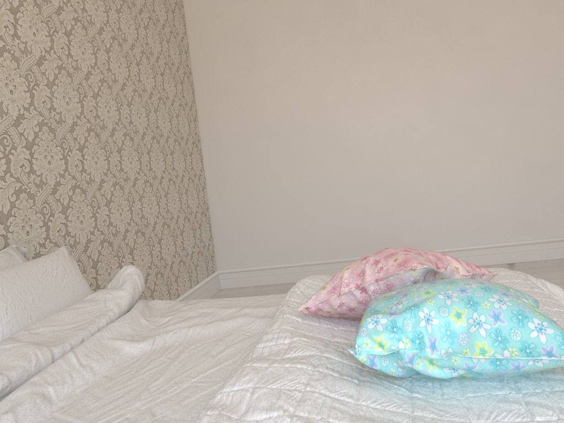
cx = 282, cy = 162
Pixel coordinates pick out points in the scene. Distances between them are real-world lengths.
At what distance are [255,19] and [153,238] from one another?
80.4 inches

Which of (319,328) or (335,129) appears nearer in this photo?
(319,328)

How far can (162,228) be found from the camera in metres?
3.19

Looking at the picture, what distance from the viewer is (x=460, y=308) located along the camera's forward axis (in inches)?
32.4

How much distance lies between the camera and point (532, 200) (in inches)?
144

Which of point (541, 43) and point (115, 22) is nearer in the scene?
point (115, 22)

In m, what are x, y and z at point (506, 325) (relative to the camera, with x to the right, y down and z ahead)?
(0.36, 0.26, 0.78)

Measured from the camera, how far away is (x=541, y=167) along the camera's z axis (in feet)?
12.0

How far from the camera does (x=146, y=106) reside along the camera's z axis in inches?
126

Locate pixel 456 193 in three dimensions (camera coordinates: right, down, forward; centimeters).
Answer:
(135, 24, 377)

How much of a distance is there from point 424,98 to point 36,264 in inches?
120

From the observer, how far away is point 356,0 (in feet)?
12.8

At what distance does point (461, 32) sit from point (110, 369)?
3.52m

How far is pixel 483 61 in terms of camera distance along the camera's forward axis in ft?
12.3

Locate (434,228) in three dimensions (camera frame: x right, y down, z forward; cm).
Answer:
(119, 51, 380)

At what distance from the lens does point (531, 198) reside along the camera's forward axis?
3670 millimetres

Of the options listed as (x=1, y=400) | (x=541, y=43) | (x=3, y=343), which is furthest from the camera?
(x=541, y=43)

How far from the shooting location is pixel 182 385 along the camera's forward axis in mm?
995

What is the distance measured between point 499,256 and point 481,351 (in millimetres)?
3255

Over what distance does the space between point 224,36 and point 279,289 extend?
2137 mm

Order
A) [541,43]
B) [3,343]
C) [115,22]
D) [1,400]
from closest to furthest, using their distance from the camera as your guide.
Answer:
1. [1,400]
2. [3,343]
3. [115,22]
4. [541,43]

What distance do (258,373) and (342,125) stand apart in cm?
322
